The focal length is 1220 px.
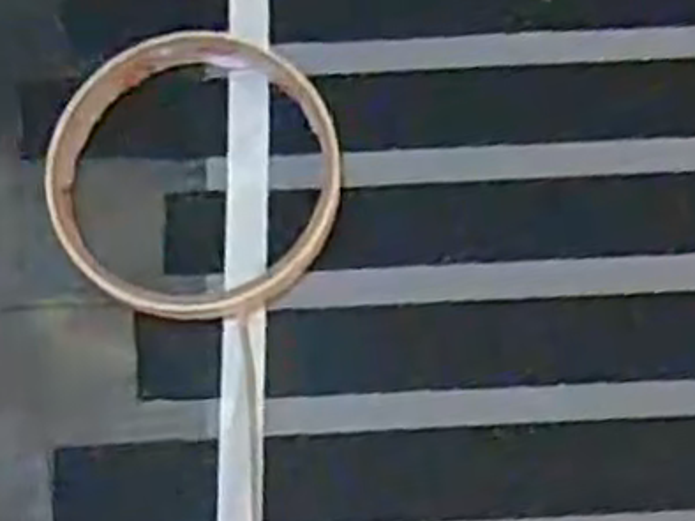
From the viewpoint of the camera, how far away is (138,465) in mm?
340

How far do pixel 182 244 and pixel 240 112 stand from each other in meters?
0.045

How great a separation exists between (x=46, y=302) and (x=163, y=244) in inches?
1.44

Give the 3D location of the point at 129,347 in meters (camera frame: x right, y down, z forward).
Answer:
(-0.061, 0.024, 0.347)

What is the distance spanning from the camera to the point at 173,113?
14.53 inches

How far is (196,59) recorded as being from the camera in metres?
0.365

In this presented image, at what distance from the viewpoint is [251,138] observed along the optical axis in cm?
36.5

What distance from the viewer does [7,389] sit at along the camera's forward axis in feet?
1.129

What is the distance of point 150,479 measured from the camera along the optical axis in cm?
33.9

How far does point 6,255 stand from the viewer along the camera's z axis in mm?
355

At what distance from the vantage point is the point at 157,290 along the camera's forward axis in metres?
0.351

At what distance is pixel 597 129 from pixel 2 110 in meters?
0.189

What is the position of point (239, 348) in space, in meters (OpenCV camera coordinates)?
(-0.031, 0.025, 0.347)

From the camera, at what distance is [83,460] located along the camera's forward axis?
1.115 feet

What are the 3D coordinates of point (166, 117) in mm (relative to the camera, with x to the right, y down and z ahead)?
(-55, -43, 368)

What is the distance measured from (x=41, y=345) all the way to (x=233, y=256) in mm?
59
